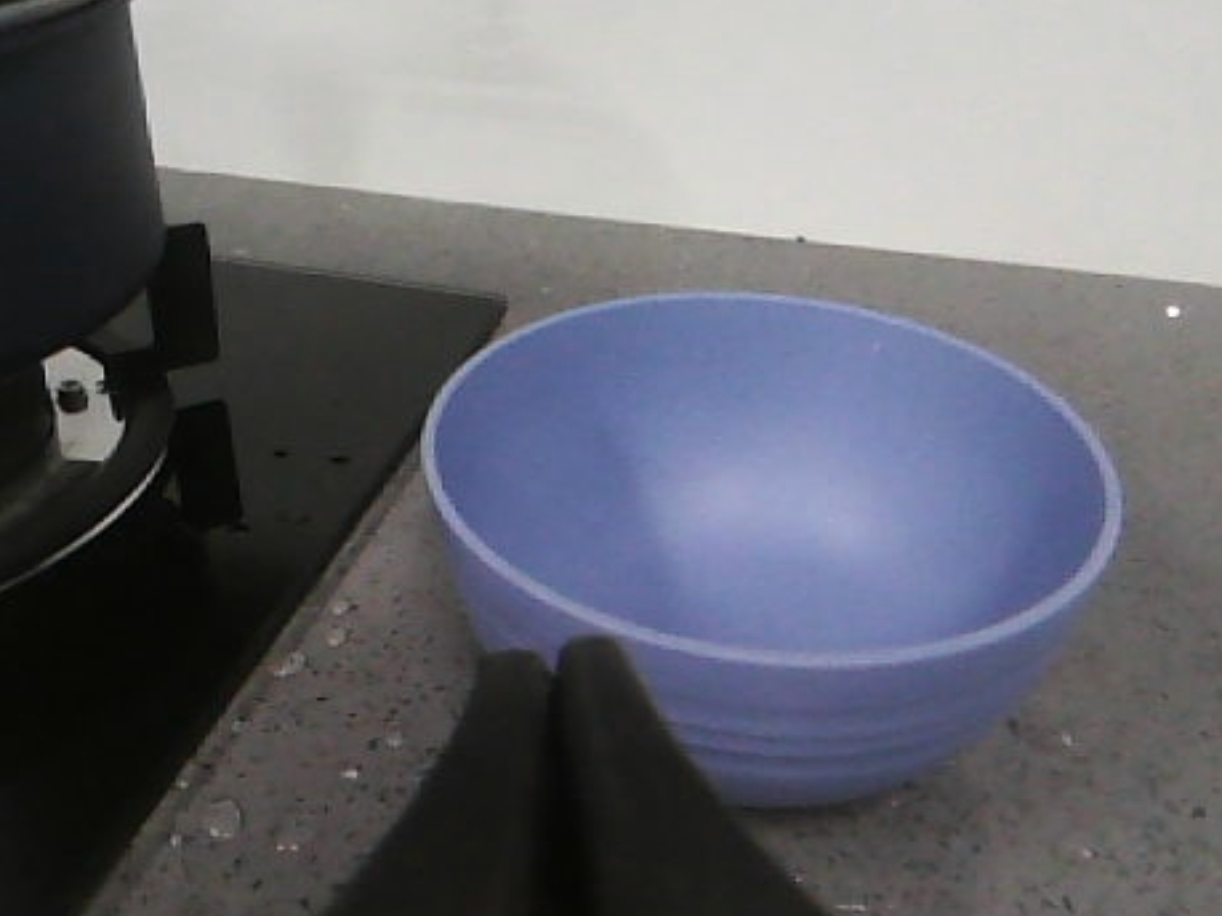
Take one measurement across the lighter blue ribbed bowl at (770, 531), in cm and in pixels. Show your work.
Actual size ≈ 14.5 cm
Edge pixels: (491, 345), (1031, 682)
Apparent size = √((1031 − 491)² + (682 − 345)²) = 637 px
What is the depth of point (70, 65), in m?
0.31
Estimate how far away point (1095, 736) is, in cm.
31.0
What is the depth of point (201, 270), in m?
0.41
